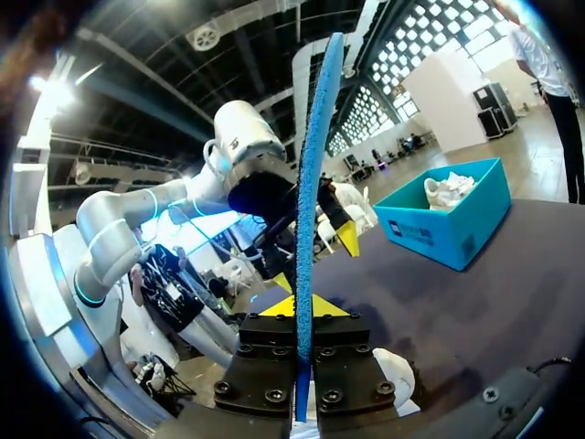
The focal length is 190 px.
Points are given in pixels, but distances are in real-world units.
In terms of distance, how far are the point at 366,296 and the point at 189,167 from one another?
23.891 ft

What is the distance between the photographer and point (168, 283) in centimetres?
117.6

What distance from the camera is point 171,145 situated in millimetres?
4535

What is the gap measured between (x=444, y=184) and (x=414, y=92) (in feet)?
19.693

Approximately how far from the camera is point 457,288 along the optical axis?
0.901ft

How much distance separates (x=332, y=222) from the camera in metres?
0.214

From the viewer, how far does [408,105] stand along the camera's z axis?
5152 millimetres

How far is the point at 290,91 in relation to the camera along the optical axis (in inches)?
213.92

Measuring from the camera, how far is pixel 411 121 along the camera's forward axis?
5.652 metres

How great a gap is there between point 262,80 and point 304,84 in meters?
1.535

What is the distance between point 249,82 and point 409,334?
628.7 centimetres

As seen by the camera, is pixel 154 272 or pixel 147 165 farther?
pixel 147 165

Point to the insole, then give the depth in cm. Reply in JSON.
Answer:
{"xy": [311, 183], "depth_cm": 6.7}

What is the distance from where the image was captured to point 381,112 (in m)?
6.277

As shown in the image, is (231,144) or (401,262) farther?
(401,262)

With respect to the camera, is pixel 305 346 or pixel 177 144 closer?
pixel 305 346

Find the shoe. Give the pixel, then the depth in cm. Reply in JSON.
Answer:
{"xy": [395, 370], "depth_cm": 14.4}

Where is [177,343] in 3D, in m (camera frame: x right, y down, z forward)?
(-1.877, 1.742, 1.961)

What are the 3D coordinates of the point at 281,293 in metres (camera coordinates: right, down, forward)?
(-0.103, 0.289, 0.776)
